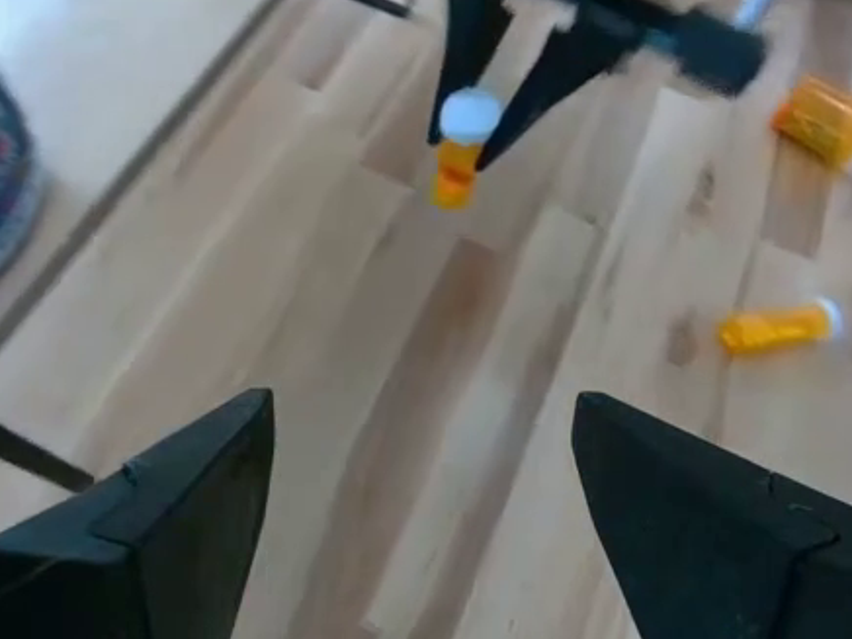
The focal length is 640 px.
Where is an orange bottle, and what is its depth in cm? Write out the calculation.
Location: (755, 333)
Edge pixels: (720, 338), (841, 317)
Span in the image = √((841 − 720)² + (338 − 317)²) = 123 px
Actual span ≈ 7.0 cm
Distance from the camera = focal length × actual span ÷ span in the image = 640 × 7.0 ÷ 123 = 36.4 cm
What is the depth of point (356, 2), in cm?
49.3
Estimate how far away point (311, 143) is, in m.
0.435
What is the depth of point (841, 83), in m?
0.485
